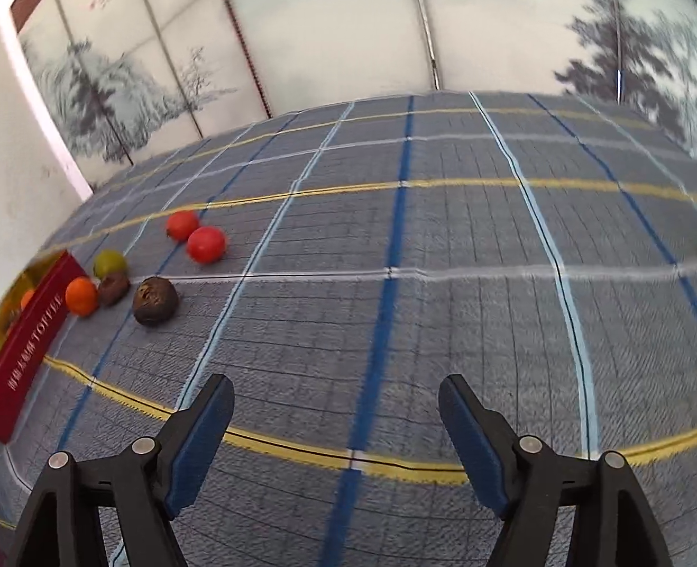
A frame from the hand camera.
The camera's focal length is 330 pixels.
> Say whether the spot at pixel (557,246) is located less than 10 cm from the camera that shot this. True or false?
False.
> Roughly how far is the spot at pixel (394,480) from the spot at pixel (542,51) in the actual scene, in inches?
34.4 in.
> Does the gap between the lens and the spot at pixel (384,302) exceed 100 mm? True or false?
True.
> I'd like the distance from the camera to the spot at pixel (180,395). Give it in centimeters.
16.3 cm.
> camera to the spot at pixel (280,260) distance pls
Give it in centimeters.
23.0 cm.
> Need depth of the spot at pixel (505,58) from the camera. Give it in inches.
23.1 in.
